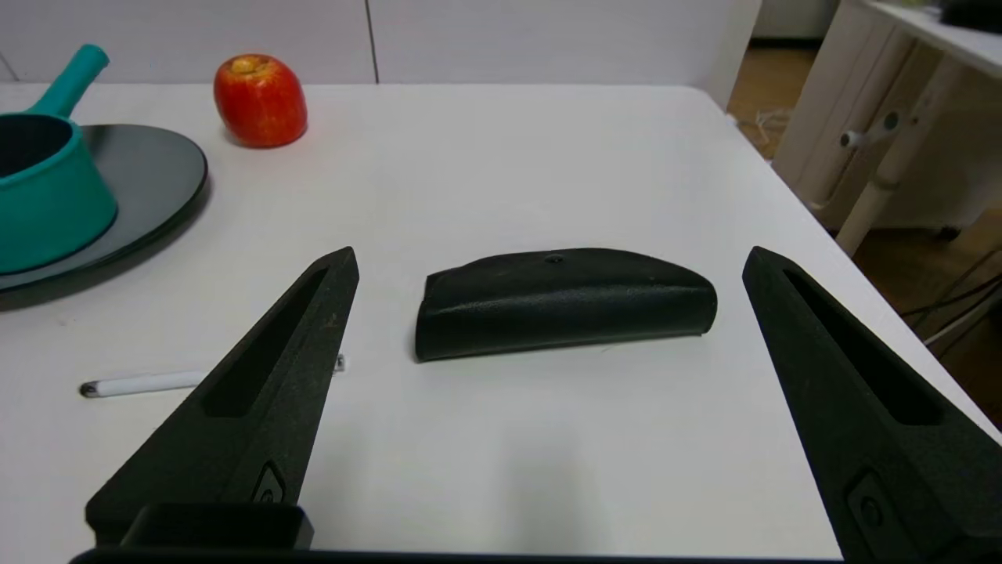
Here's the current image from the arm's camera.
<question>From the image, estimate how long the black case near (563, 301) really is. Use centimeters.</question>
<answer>17.2 centimeters</answer>
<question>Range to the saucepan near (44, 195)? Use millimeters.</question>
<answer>318 millimeters</answer>
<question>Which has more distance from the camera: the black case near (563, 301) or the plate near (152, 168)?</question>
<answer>the plate</answer>
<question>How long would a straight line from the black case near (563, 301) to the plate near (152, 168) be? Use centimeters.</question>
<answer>36.8 centimeters</answer>
